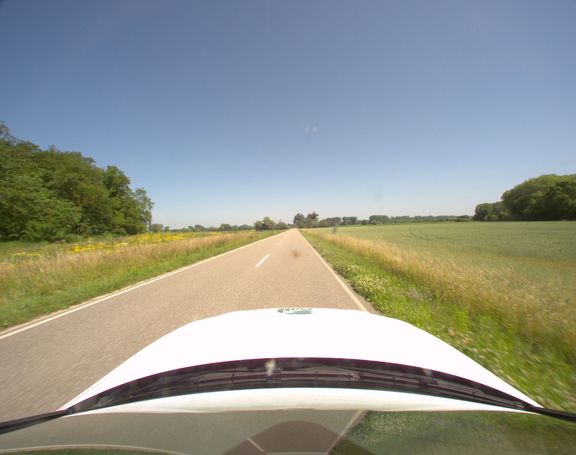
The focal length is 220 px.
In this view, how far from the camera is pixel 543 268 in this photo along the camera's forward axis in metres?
9.47

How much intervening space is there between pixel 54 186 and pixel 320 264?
65745 millimetres

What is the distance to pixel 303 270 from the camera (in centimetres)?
768

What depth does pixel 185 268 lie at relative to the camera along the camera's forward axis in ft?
28.1

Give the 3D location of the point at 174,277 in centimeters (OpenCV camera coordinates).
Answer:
(-388, 167, 714)

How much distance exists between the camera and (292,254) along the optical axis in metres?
12.6

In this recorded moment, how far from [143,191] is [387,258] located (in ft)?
269

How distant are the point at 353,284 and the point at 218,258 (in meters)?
8.16

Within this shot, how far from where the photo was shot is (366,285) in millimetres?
5028

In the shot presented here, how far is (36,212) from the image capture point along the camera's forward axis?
33406 millimetres

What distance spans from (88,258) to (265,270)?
25.4ft

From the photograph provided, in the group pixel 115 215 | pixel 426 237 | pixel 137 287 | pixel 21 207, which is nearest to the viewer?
pixel 137 287

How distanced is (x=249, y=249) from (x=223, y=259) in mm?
5045

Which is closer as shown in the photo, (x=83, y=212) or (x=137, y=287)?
(x=137, y=287)

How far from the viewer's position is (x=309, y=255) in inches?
476

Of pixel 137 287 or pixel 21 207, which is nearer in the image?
pixel 137 287

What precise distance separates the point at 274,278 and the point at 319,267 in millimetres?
2215

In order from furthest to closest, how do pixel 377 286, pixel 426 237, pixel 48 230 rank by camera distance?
pixel 48 230
pixel 426 237
pixel 377 286

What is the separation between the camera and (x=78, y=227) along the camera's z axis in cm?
4404

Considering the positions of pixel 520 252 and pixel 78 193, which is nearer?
pixel 520 252

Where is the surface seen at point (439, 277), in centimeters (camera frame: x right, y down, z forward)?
(337, 116, 494)

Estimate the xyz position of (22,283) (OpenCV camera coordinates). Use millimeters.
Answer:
(-8752, 1828, 6991)

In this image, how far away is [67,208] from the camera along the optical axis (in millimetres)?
35419
